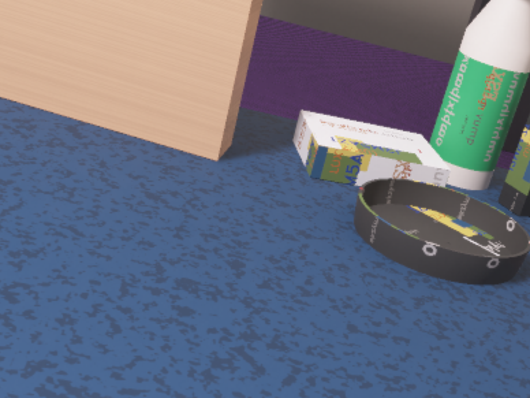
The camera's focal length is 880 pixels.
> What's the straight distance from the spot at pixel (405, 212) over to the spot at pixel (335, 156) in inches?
2.4
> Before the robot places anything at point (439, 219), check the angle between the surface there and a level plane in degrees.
1
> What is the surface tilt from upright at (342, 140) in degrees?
90
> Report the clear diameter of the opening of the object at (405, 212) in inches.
4.1
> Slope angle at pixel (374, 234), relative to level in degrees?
82
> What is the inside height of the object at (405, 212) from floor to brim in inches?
0.6
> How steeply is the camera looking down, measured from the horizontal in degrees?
21
